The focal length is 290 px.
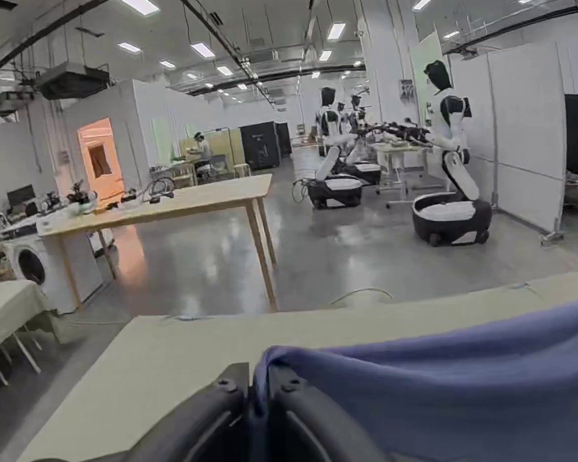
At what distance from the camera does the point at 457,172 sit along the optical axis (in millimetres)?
2234

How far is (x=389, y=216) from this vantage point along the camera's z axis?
3.310 metres

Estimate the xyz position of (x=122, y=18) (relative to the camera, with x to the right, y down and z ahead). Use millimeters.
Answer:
(-4007, -5496, 5178)

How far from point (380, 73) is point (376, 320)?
548.2cm

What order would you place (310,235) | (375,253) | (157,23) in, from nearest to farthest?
(375,253) < (310,235) < (157,23)

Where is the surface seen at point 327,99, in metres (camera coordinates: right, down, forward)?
(0.527, -1.688, 3.465)

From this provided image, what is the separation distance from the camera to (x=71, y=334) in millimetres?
1641

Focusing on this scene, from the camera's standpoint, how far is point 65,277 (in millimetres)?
1876

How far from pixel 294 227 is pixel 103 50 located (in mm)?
7770

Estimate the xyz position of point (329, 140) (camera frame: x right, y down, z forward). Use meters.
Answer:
(0.522, -1.136, 3.527)

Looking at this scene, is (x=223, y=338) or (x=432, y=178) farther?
(x=432, y=178)

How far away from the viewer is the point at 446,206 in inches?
90.96

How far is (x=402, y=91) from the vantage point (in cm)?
490.3

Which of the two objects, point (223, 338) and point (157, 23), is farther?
point (157, 23)

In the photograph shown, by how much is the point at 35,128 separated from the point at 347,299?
27.098 feet

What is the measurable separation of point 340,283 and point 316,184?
1877 millimetres

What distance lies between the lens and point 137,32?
19.640 ft

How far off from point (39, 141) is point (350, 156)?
7473 mm

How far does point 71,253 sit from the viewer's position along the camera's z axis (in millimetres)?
1952

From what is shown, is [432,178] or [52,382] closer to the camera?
[52,382]

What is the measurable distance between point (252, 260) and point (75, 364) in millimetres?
1771

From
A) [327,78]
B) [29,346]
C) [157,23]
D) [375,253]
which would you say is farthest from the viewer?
[327,78]

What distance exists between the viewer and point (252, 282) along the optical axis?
7.531 ft
